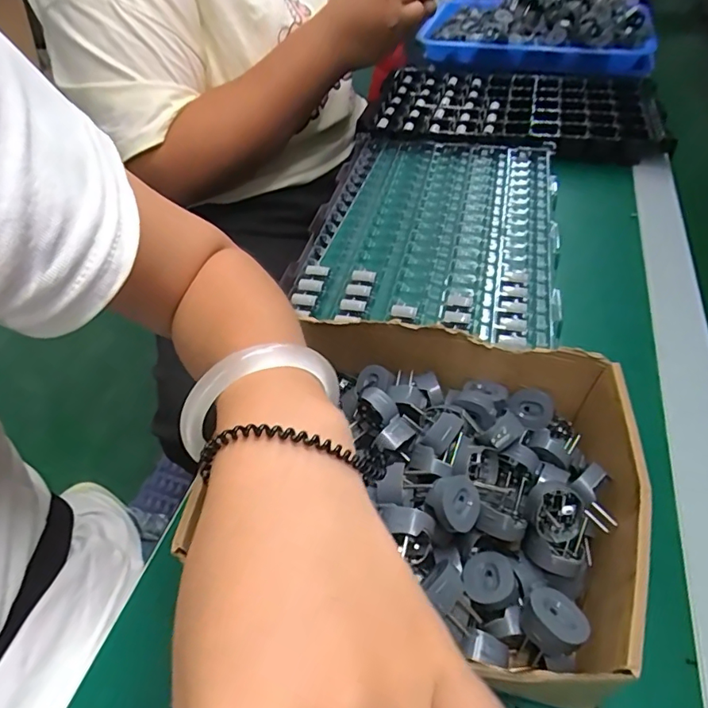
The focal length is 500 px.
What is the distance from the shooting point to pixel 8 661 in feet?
0.867

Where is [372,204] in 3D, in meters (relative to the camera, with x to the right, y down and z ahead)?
(0.020, -0.156, 0.530)

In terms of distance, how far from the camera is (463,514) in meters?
0.251

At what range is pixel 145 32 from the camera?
1.782 ft

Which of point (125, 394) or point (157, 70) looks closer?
point (157, 70)

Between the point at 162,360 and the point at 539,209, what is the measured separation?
17.91 inches

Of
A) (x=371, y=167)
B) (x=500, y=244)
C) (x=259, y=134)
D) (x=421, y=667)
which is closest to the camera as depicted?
(x=421, y=667)

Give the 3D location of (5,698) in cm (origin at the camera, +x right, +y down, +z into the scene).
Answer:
(-17.6, 17.5, 25.7)

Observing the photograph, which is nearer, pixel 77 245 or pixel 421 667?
pixel 421 667

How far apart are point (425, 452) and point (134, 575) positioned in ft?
0.737

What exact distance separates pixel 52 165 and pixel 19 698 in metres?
0.264

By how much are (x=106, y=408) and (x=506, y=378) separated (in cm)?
132.4

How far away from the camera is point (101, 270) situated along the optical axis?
0.188 meters

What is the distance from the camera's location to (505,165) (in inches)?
22.03

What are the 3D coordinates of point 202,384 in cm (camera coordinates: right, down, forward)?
(-6.0, 1.2, 20.3)

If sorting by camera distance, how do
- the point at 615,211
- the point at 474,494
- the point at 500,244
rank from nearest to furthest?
1. the point at 474,494
2. the point at 500,244
3. the point at 615,211

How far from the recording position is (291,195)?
74.2cm

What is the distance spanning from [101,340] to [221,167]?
2.952 ft

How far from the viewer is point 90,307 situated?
0.629 ft

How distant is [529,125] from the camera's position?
58.2 centimetres

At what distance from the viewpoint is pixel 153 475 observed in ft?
2.015

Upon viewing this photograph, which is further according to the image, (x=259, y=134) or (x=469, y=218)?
(x=259, y=134)
